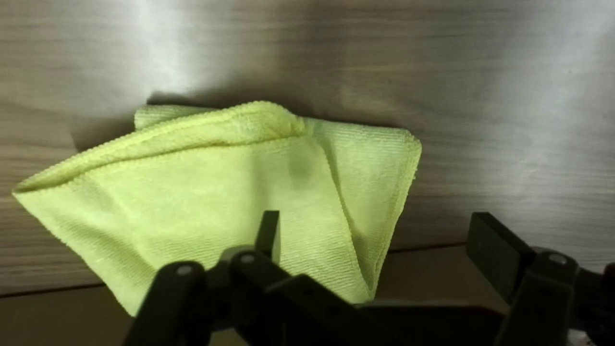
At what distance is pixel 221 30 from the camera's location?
0.601 feet

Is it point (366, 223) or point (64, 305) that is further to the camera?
point (64, 305)

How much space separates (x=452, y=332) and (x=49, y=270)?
0.284m

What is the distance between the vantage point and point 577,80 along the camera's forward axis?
21.0cm

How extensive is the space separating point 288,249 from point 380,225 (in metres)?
0.062

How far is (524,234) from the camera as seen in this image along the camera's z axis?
0.272m

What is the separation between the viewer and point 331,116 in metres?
0.212

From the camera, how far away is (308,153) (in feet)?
0.632

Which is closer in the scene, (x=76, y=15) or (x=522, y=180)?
(x=76, y=15)

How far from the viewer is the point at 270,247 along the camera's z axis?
0.125 metres

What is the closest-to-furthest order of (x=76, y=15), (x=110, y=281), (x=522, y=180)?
(x=76, y=15) < (x=110, y=281) < (x=522, y=180)

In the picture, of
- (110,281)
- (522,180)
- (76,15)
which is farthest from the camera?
(522,180)

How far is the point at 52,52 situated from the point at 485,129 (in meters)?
0.251

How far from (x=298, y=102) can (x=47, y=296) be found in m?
0.234

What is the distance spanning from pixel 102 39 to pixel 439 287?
0.249 metres

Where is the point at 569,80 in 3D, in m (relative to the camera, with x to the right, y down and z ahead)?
(0.155, -0.056, 0.210)

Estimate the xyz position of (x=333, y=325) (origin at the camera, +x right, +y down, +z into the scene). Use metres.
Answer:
(0.005, 0.034, 0.079)

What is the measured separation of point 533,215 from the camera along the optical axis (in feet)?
0.862

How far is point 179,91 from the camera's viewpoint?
0.649 feet

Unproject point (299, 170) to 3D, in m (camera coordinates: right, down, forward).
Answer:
(-0.005, -0.003, 0.196)

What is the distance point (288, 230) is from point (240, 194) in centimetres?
3.6

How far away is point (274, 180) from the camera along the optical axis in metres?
0.198
